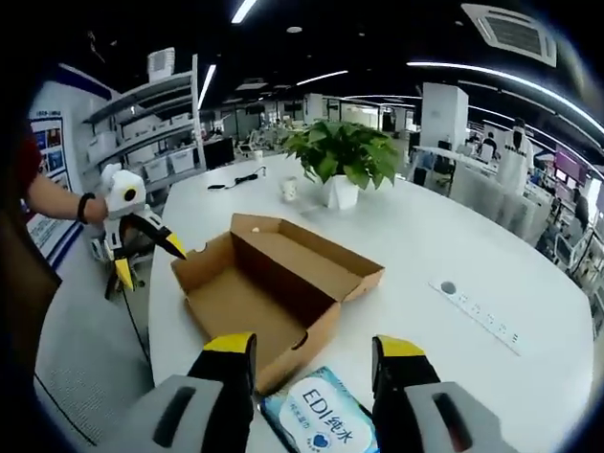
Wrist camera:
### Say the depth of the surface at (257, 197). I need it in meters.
0.824 m

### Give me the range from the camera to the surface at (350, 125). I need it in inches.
20.4 in

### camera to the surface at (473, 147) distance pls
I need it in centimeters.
294.9 cm

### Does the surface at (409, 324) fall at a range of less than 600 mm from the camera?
yes

